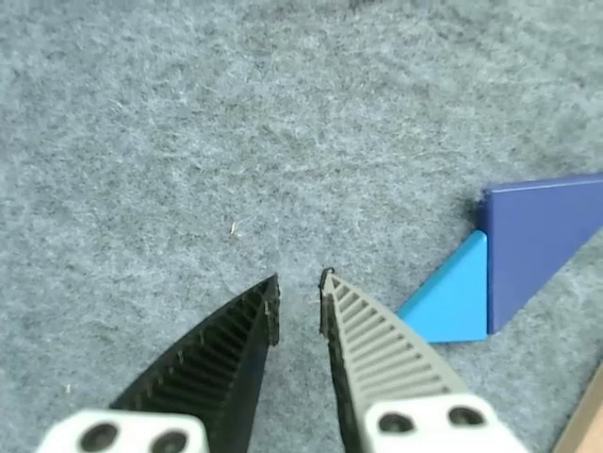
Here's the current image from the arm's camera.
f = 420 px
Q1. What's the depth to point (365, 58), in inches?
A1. Somewhere near 5 inches.

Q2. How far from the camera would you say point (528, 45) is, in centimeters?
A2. It's roughly 13 centimeters from the lens.

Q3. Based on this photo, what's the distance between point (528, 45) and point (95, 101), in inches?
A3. 5 inches

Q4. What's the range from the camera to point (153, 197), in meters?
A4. 0.14 meters, roughly.

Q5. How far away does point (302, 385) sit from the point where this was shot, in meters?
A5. The camera is 0.15 meters from point (302, 385).

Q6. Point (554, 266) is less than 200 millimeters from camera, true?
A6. yep

